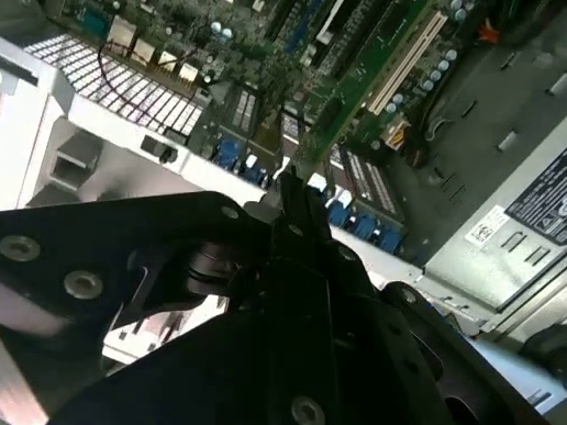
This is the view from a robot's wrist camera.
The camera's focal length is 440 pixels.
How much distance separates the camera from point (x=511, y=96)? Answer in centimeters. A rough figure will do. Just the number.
28
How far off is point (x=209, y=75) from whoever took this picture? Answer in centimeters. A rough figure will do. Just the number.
36
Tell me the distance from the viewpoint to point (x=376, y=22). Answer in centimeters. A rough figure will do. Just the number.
34
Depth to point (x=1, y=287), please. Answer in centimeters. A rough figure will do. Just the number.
6
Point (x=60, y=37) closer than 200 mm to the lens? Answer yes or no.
no
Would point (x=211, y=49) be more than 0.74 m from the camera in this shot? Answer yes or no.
no
